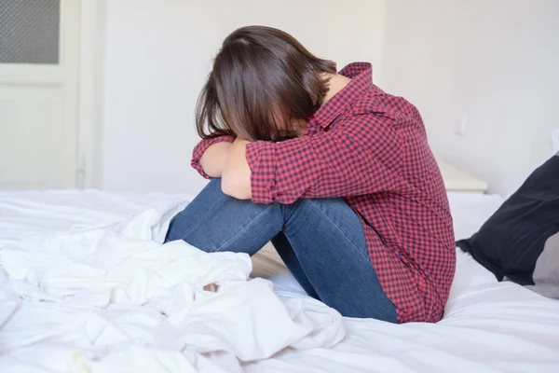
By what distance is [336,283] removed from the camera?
4.70 feet

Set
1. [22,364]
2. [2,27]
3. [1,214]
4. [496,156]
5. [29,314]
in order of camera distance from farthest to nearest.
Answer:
[2,27], [496,156], [1,214], [29,314], [22,364]

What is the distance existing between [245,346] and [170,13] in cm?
268

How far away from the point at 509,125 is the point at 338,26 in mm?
1596

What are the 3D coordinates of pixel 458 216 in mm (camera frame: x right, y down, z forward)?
(546, 92, 2195)

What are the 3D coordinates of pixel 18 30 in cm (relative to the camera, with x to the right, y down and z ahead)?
(-129, -77, 355)

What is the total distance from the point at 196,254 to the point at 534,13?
1.51 meters

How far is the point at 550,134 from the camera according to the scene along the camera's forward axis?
7.25ft

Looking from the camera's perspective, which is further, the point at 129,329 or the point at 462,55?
the point at 462,55

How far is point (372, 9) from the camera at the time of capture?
3848 millimetres

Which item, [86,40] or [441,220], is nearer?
[441,220]

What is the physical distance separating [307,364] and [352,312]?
0.28 meters

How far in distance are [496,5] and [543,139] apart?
603 millimetres

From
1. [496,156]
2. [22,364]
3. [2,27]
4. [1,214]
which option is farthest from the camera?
[2,27]

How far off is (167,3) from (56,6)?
57 centimetres

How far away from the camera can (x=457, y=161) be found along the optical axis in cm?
287

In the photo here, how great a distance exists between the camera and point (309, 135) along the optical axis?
54.2 inches

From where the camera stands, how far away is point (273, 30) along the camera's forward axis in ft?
4.67

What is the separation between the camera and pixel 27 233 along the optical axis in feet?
5.57

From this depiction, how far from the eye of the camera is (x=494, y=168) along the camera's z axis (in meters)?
2.56

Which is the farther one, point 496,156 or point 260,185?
point 496,156

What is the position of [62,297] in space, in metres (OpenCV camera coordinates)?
(-0.41, 0.21, 1.37)

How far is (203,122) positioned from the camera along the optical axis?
1541mm
